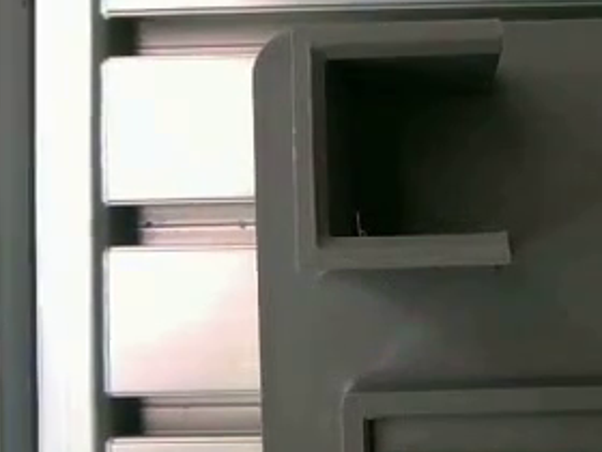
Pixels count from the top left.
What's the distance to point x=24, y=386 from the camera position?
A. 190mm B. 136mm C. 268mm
A

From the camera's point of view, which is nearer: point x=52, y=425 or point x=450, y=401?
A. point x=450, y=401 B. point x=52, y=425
A

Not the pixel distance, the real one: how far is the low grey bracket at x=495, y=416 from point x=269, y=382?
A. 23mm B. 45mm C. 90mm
B

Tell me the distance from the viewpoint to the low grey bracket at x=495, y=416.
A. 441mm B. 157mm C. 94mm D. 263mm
B

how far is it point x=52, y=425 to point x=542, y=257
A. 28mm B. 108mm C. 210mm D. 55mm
B

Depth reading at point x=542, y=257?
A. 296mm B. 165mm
B

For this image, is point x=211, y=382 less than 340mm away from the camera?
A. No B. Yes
B

